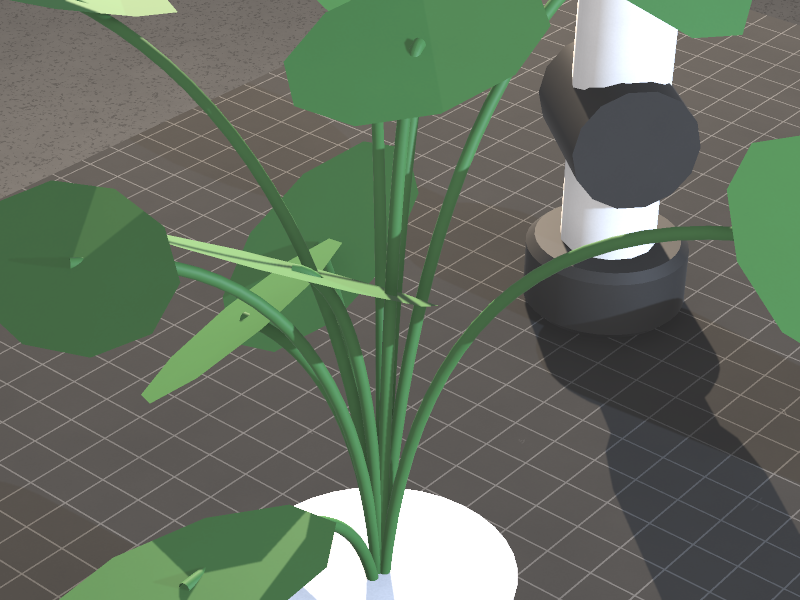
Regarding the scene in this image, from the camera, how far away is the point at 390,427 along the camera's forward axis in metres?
0.642

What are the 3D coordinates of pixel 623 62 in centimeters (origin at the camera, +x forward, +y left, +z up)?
(88.8, -9.8, 10.4)

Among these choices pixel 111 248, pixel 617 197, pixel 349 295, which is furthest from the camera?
pixel 617 197

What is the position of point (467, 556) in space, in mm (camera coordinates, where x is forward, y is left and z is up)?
(679, -23, -86)

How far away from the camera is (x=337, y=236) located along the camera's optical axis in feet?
2.381

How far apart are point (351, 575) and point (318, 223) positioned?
13.4cm

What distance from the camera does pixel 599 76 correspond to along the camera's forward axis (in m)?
0.896

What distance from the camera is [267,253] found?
73.6 centimetres

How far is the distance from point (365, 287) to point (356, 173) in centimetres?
11.6

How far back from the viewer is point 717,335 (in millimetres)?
952

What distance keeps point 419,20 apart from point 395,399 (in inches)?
4.81

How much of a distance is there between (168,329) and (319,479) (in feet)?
0.447

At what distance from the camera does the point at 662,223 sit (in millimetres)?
970

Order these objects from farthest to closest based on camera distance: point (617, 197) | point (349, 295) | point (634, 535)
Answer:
point (617, 197) → point (634, 535) → point (349, 295)

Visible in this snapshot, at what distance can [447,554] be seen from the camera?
0.680 metres

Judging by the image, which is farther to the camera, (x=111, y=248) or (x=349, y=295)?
(x=349, y=295)

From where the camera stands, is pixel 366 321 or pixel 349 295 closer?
pixel 349 295

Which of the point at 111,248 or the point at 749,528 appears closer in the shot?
the point at 111,248

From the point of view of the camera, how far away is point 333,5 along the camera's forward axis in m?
0.706

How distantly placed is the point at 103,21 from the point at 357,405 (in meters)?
0.148

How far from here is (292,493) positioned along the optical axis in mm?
841

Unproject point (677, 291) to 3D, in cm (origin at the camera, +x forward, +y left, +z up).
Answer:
(95.1, -13.0, 0.4)

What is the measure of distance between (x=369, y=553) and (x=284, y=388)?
0.256m
